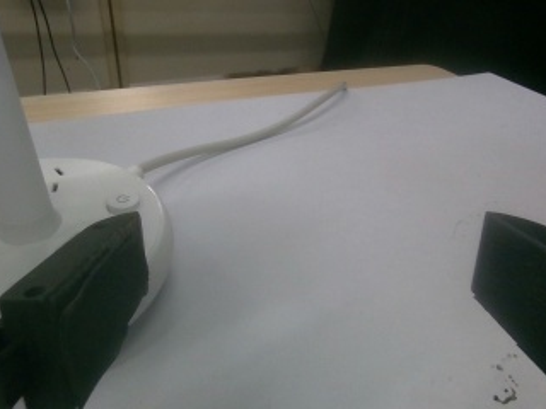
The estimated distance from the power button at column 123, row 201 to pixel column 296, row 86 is 32.6 cm.
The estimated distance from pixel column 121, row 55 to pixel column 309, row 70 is 87.4 cm.
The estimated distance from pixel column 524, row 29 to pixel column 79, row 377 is 99.4 cm.
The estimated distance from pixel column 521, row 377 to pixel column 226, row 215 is 16.7 cm.
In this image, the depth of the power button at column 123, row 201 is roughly 17.6 cm.
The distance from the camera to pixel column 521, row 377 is 16.4 cm.
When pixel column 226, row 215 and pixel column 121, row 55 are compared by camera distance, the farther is pixel column 121, row 55.
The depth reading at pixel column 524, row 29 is 77.6 cm.
